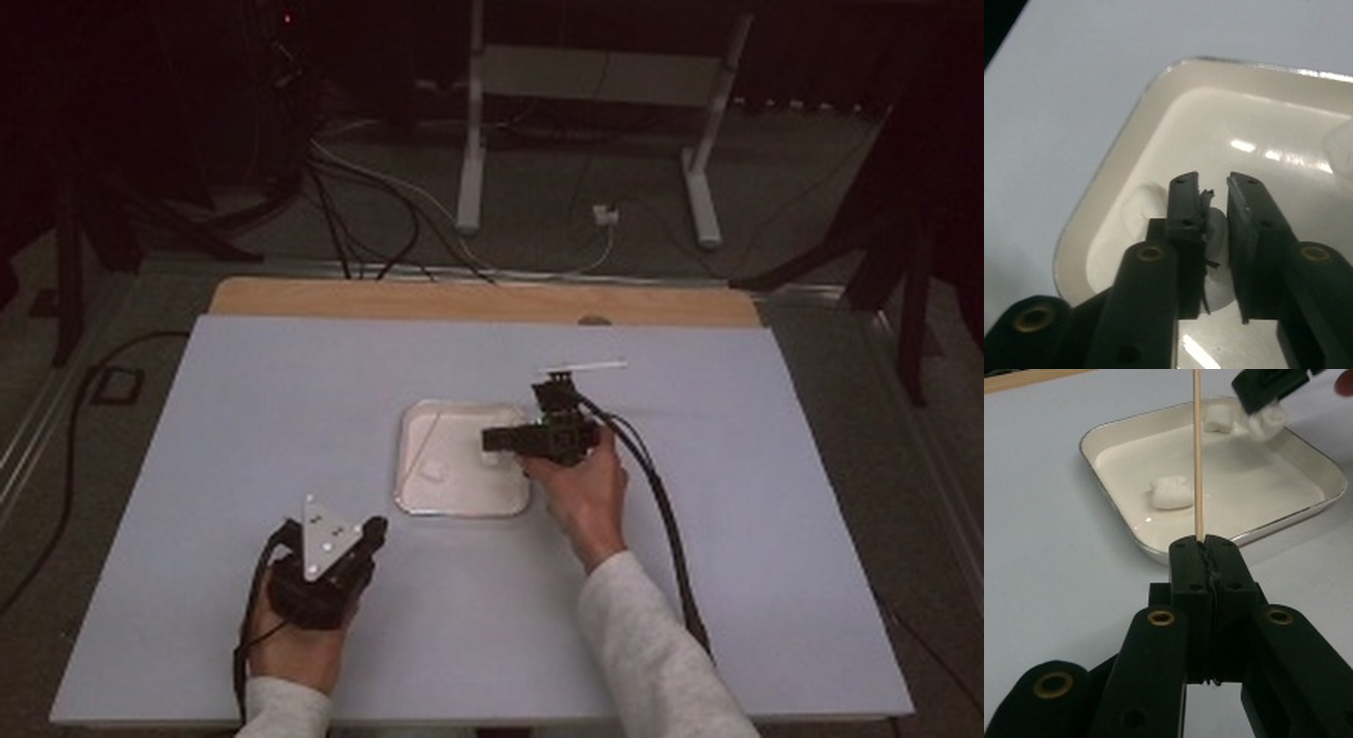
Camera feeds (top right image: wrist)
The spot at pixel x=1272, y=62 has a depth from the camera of 18 centimeters.
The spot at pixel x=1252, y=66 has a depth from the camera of 16 centimeters.
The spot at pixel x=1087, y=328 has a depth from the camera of 6 centimeters.
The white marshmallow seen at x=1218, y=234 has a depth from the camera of 10 centimeters.
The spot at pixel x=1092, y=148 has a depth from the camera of 24 centimeters.
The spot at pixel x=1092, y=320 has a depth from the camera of 6 centimeters.
